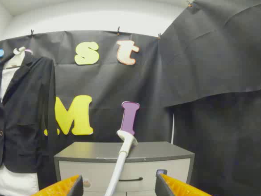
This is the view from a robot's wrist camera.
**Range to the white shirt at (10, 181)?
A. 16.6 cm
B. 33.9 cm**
B. 33.9 cm

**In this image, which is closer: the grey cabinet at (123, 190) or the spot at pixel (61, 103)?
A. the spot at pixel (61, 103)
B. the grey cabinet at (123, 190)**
B. the grey cabinet at (123, 190)

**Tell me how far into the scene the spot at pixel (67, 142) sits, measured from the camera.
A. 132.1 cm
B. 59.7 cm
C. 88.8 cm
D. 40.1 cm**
C. 88.8 cm

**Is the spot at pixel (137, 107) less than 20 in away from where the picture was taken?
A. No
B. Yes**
A. No

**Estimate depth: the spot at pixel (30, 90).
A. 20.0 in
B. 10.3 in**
A. 20.0 in

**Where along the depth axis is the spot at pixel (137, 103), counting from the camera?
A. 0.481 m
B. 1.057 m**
B. 1.057 m

